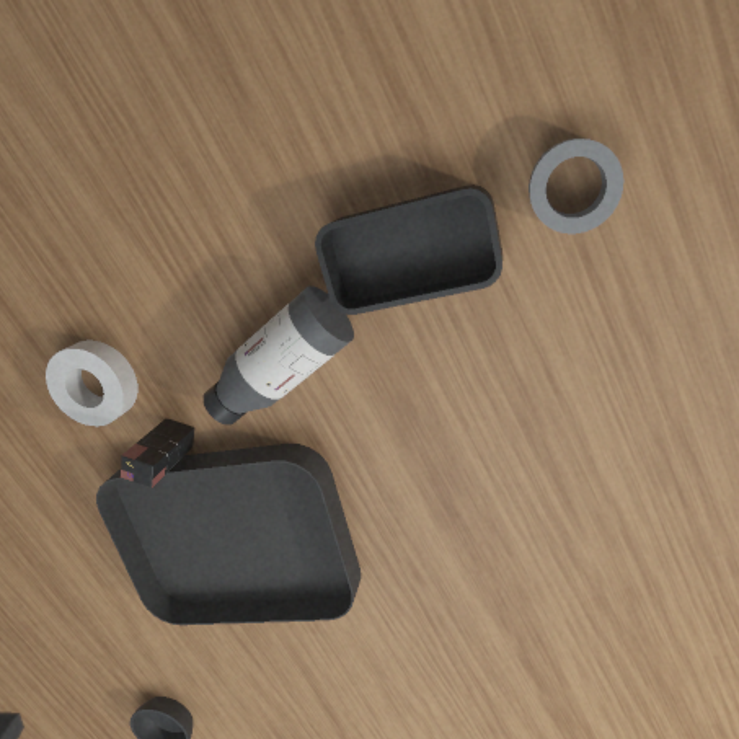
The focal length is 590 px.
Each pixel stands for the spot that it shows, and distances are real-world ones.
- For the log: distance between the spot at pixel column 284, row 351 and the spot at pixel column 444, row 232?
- approximately 12 cm
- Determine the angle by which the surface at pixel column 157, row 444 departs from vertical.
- approximately 0 degrees
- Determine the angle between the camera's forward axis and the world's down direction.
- approximately 25 degrees
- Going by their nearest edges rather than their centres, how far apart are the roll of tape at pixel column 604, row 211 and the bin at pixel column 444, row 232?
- approximately 2 cm
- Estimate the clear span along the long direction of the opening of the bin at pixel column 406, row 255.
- approximately 10 cm
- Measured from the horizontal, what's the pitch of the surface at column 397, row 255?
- approximately 0 degrees
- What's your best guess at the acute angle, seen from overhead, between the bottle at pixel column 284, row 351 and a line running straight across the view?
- approximately 42 degrees
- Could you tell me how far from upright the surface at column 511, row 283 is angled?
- approximately 90 degrees
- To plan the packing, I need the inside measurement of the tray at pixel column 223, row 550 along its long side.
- approximately 19 cm
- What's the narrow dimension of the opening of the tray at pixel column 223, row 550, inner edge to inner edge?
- approximately 15 cm
